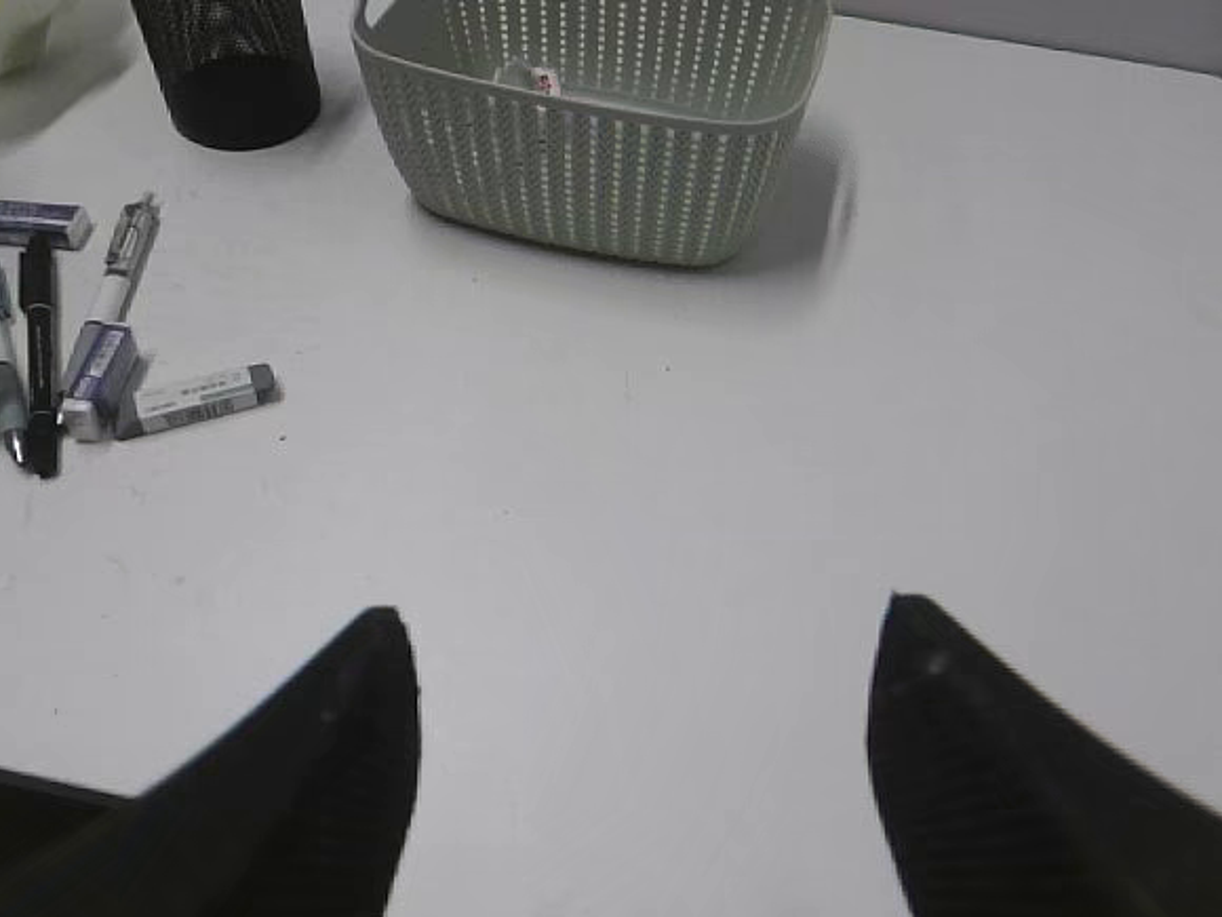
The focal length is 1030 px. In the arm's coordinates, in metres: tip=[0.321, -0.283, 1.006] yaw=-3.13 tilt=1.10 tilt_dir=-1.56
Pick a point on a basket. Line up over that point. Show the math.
Basket: pixel (593, 127)
Where the gripper would land: below the image
Gap right in the image ≈ -0.016 m
Gap up in the image ≈ 0.330 m
Image right, in the arm's axes = (cos(yaw), sin(yaw)) = (cos(-3.13), sin(-3.13)) = (-1.000, -0.012)
Image up, in the arm's axes = (-sin(yaw), cos(yaw)) = (0.012, -1.000)
Move = gap right * image right + gap up * image up = -0.016 * (-1.000, -0.012) + 0.330 * (0.012, -1.000) = (0.020, -0.330) m
Target = tip + move = (0.321, -0.283) + (0.020, -0.330) = (0.341, -0.613) m
Length of the move = sqrt(0.020^2 + (-0.330)^2) = 0.331 m
Lined up before the move (within 0.02 m)? 0.331 >= 0.02, so no
